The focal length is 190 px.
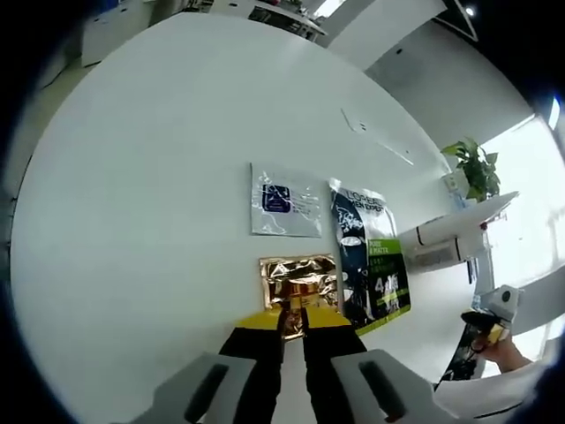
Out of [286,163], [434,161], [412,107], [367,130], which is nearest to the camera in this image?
[286,163]

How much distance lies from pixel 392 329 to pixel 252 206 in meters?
0.206

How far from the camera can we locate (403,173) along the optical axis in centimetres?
32.1

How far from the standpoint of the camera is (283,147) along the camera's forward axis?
0.174 m

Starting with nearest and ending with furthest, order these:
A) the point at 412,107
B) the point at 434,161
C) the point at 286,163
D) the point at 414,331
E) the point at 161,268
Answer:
the point at 161,268 → the point at 286,163 → the point at 414,331 → the point at 434,161 → the point at 412,107

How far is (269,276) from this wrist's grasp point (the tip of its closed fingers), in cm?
1.8

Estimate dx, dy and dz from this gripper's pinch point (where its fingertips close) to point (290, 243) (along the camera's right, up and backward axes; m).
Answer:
(0.003, 0.035, -0.020)

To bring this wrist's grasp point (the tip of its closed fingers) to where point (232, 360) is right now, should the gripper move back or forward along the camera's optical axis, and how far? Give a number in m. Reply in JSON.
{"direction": "back", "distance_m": 0.069}

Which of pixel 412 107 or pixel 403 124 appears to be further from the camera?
pixel 412 107

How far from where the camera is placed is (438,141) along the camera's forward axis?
164.2cm

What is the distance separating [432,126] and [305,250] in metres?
2.706

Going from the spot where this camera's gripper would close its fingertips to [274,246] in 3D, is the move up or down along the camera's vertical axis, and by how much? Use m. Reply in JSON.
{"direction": "up", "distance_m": 0.034}

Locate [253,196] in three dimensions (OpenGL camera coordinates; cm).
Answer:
(-2.8, 2.1, -14.0)

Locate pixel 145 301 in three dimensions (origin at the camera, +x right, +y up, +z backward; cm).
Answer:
(-8.9, -4.7, -8.1)

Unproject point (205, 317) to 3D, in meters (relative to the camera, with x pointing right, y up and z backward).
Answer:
(-0.053, -0.058, -0.097)

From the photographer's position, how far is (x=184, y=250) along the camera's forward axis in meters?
0.104

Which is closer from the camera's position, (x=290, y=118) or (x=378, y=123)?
(x=290, y=118)

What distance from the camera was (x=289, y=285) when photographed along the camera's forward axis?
128mm

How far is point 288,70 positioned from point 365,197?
262mm

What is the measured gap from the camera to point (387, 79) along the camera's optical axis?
6.594ft

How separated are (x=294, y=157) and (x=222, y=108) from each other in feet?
0.302

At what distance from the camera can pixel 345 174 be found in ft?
0.679

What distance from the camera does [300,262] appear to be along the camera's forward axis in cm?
13.9

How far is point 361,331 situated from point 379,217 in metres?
0.130

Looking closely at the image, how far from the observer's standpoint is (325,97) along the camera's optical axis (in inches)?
10.39

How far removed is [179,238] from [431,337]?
1.316 ft

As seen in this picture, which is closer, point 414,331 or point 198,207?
point 198,207
